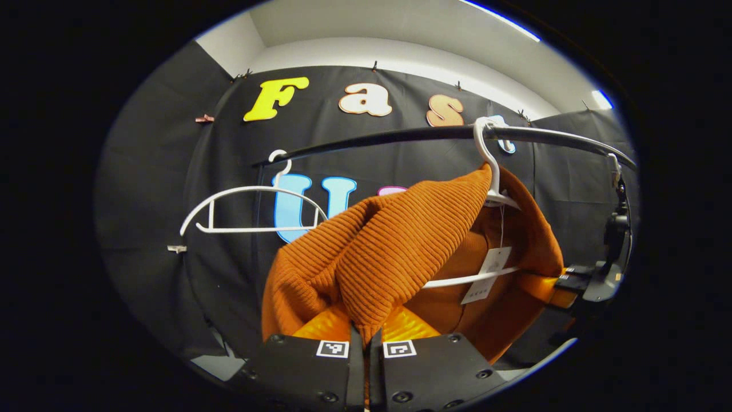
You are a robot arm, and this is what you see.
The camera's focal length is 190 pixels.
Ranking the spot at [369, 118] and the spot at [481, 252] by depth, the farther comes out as the spot at [369, 118].
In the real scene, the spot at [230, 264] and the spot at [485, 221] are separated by 91.9 cm, point to point.
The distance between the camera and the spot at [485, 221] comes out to 16.6 cm.
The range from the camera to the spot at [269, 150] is 66.5 cm.
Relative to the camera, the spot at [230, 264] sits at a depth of 63.1 cm.
